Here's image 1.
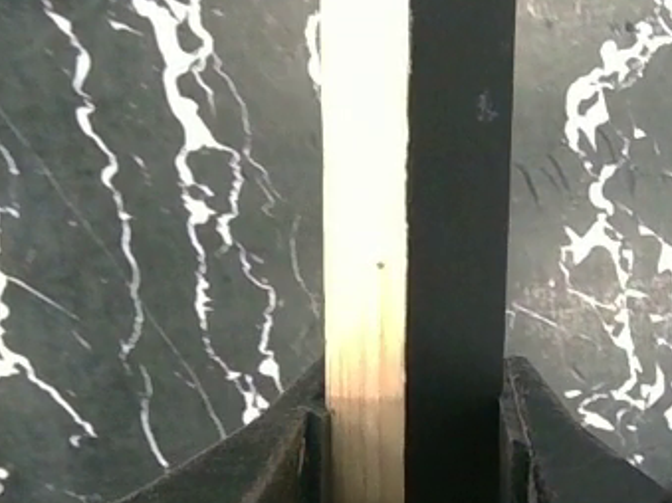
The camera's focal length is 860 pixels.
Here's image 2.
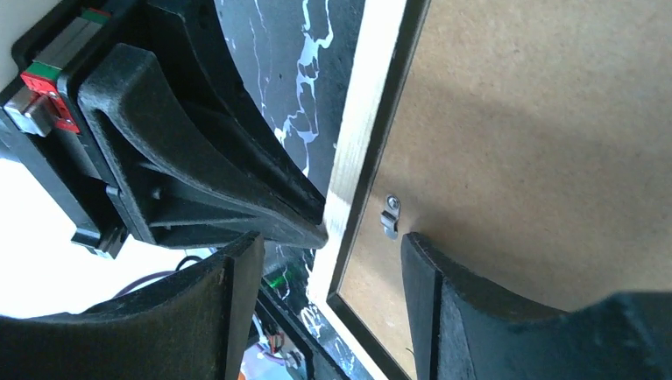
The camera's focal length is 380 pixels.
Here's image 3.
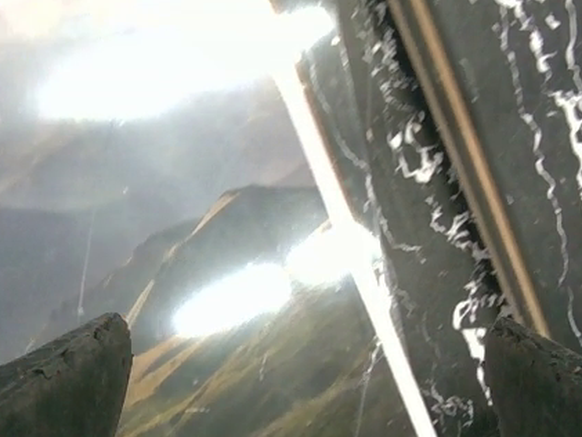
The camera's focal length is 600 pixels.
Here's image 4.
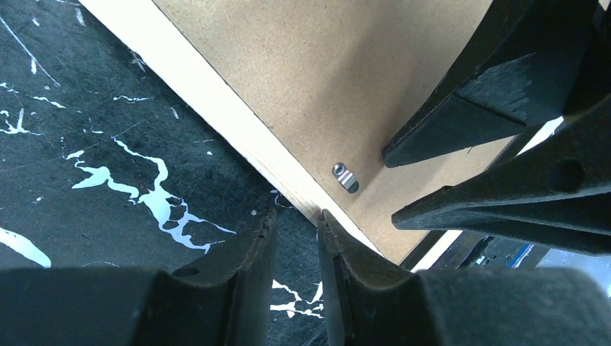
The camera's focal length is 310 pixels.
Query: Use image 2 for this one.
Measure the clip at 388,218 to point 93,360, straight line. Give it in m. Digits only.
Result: 0.118
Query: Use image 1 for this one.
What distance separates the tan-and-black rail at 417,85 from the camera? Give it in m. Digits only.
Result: 0.107
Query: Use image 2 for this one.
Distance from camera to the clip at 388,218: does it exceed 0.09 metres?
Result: Yep.
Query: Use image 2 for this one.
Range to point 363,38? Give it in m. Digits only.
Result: 0.118
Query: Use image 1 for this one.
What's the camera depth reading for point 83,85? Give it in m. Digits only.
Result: 0.342
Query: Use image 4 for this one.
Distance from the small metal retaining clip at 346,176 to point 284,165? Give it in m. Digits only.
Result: 0.039
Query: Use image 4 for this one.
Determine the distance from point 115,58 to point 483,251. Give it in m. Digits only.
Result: 0.326
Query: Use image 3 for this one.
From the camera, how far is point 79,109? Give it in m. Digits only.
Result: 0.322
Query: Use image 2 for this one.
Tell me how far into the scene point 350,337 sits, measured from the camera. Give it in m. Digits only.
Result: 0.219
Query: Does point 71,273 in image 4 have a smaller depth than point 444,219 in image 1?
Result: Yep.
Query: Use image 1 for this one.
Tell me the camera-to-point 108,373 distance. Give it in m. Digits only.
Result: 0.366
